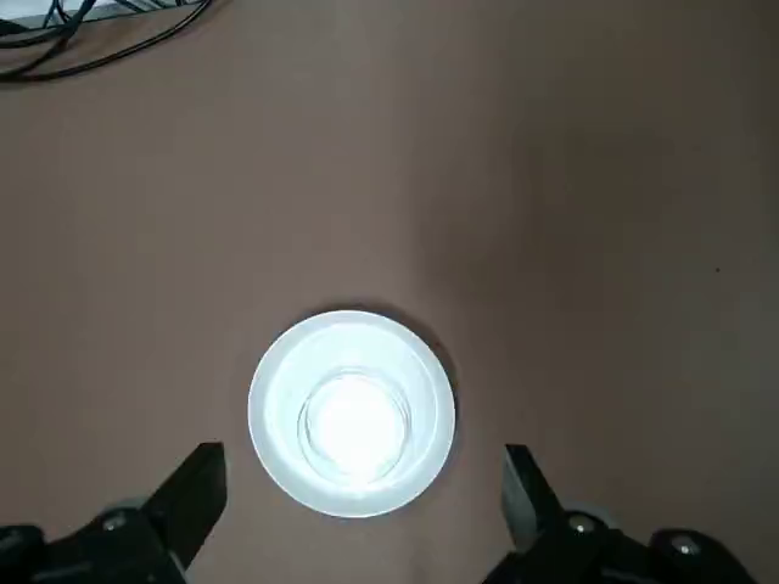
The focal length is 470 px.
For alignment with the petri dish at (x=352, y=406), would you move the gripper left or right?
For the petri dish at (x=352, y=406), it's left.
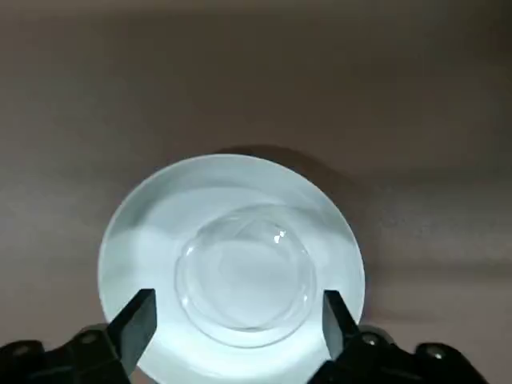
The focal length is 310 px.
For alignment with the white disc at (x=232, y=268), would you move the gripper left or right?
For the white disc at (x=232, y=268), it's left.
